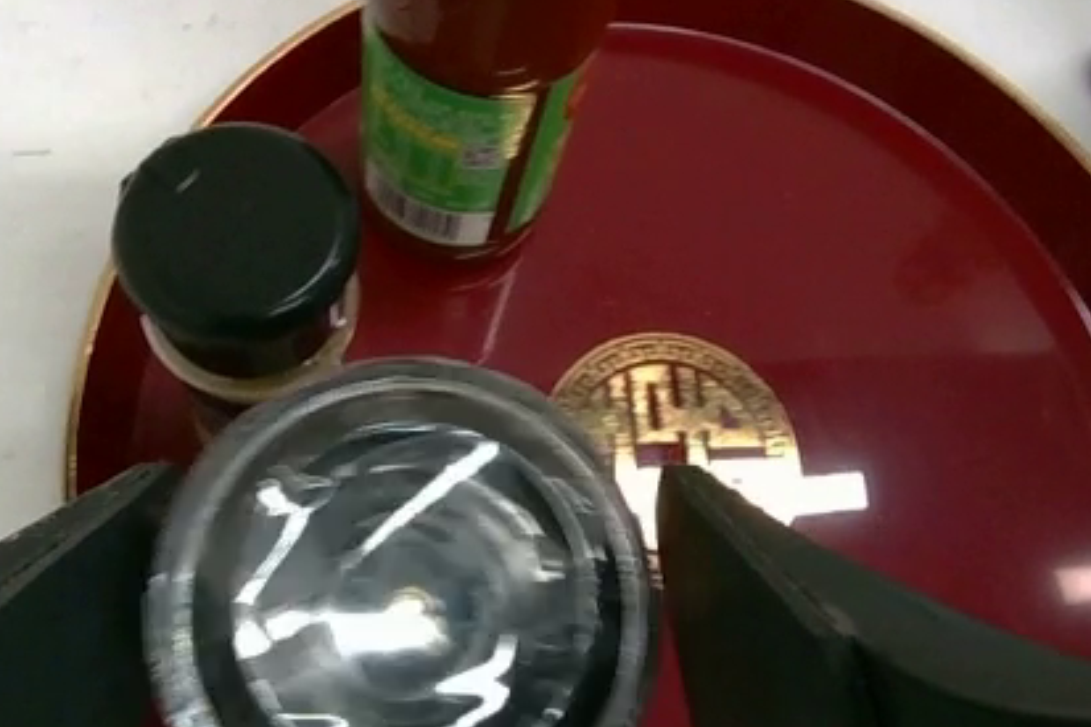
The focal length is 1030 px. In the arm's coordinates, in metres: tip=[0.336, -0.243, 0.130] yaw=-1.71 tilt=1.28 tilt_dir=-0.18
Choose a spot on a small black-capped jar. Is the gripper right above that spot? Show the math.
Small black-capped jar: pixel (236, 239)
Going straight down, the gripper lands at: (415, 488)
Error right in the picture: about -0.029 m
Error up in the picture: about 0.043 m
Picture right, in the arm's axes = (cos(yaw), sin(yaw)) = (cos(-1.71), sin(-1.71)) = (-0.139, -0.990)
Picture up, in the arm's axes = (-sin(yaw), cos(yaw)) = (0.990, -0.139)
Move = error right * picture right + error up * picture up = -0.029 * (-0.139, -0.990) + 0.043 * (0.990, -0.139) = (0.047, 0.023) m
Goal = tip + move = (0.336, -0.243) + (0.047, 0.023) = (0.383, -0.220) m
Length of the move = sqrt(0.047^2 + 0.023^2) = 0.052 m
Lined up (within 0.02 m)? 0.052 >= 0.02, so no
